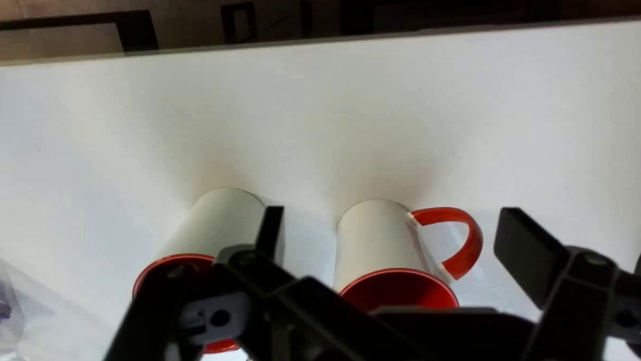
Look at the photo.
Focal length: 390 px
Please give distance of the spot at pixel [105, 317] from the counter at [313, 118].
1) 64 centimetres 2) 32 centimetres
2
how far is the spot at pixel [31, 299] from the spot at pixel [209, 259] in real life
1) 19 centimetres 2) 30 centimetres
2
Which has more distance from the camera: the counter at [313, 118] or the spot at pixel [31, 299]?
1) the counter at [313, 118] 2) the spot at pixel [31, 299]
2
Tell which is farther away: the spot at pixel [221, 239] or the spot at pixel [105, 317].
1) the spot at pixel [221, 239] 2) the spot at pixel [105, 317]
2
